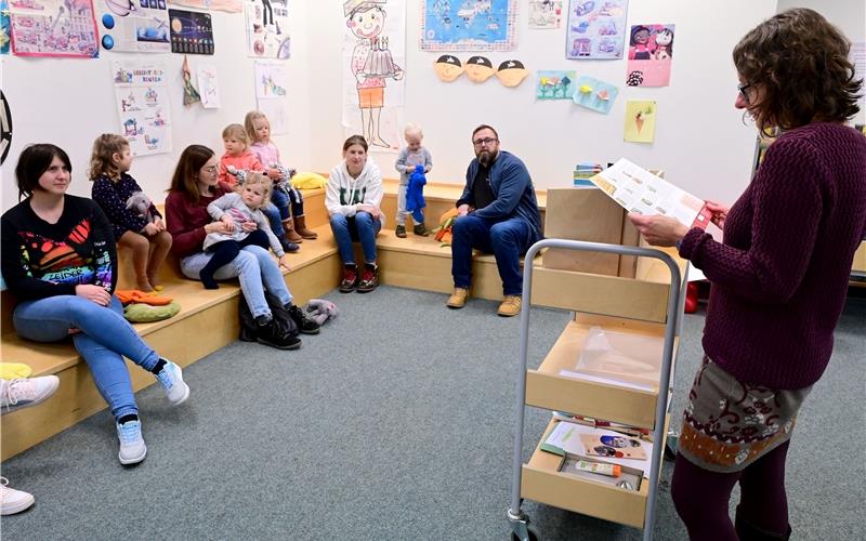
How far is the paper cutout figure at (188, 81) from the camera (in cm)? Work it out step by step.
Endpoints: (186, 56), (189, 106)
Physical size ≈ 29.1 cm
Size in pixels = √((189 - 186)² + (106 - 56)²) = 50 px
Focal length ≈ 670 px
Distance from the camera = focal length × physical size / size in pixels = 670 × 29.1 / 50 = 389.9 cm
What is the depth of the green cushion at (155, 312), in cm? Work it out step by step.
Endpoints: (124, 313), (179, 311)
Physical size ≈ 23.7 cm
Size in pixels = √((179 - 124)² + (313 - 311)²) = 55 px
Distance from the camera = focal length × physical size / size in pixels = 670 × 23.7 / 55 = 288.7 cm
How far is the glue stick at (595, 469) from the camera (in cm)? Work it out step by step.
Endpoints: (575, 465), (621, 472)
Physical size ≈ 13.3 cm
Size in pixels = √((621 - 575)² + (472 - 465)²) = 47 px
Distance from the camera = focal length × physical size / size in pixels = 670 × 13.3 / 47 = 189.6 cm
